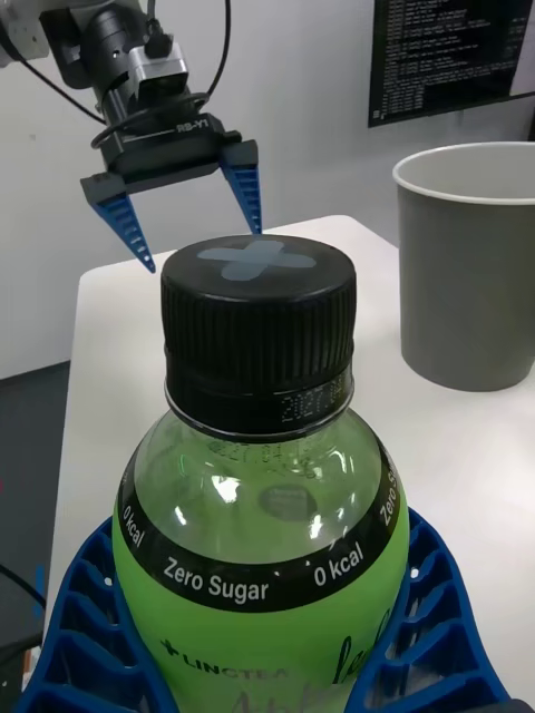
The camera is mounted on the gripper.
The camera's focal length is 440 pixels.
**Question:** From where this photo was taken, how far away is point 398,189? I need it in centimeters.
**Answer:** 44.8 cm

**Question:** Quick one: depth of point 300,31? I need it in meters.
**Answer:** 1.503 m

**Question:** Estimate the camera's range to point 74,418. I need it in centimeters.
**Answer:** 54.1 cm

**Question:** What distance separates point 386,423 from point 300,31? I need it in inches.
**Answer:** 62.4 in

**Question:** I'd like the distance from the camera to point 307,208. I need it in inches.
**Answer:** 74.3 in

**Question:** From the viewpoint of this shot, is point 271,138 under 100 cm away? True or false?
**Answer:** False

